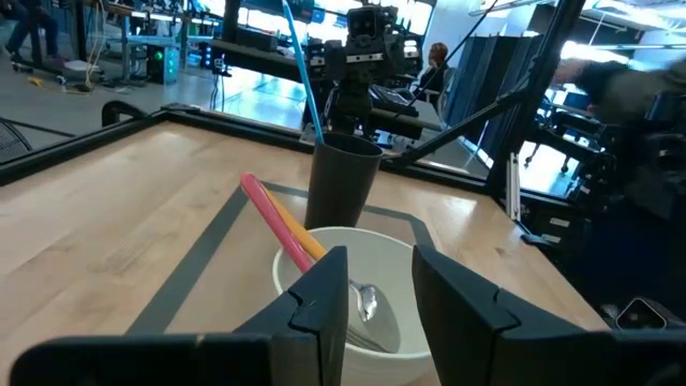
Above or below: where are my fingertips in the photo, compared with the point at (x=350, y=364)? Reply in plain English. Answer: The fingertips appear above the point at (x=350, y=364) in the photo.
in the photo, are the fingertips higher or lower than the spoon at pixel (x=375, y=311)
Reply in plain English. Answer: The fingertips are higher in the photo.
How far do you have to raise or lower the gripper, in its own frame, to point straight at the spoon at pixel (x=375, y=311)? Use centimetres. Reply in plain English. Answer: The gripper's vertical error to the spoon at pixel (x=375, y=311), expressed in its own frame, is 13.2 centimetres down.
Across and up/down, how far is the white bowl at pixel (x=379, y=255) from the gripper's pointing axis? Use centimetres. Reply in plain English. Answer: To center the white bowl at pixel (x=379, y=255) on the tool axis, the gripper moves 2.2 centimetres to the right and 11.1 centimetres down.
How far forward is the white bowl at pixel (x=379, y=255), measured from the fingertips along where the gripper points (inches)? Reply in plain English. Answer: The approach depth from the fingertips to the white bowl at pixel (x=379, y=255) is about 7.8 inches.
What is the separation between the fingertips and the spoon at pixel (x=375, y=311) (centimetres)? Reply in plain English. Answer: Measured from the fingertips, the spoon at pixel (x=375, y=311) is 19.3 centimetres away.
